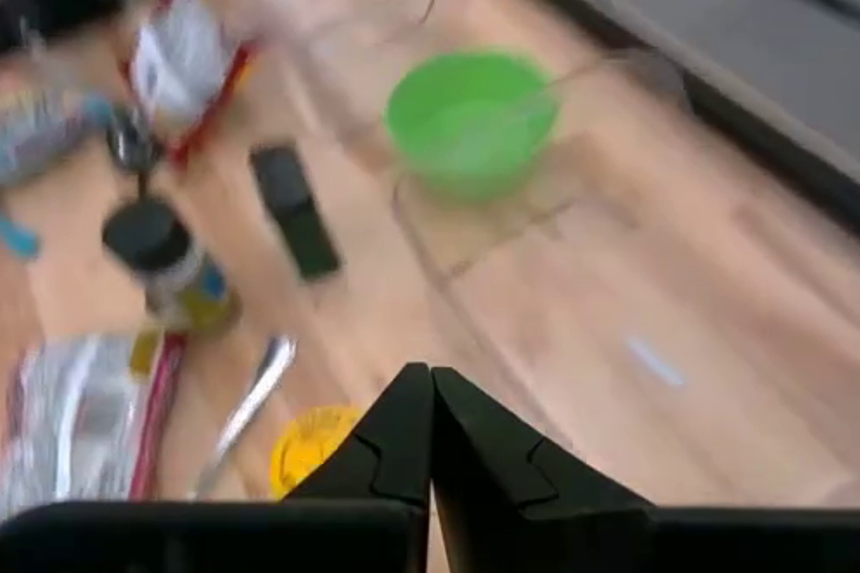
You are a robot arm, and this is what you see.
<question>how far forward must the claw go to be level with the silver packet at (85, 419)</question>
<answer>7.1 in</answer>
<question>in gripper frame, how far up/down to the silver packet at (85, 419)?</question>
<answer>4.9 in down</answer>
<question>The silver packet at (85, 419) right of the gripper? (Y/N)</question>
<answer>N</answer>
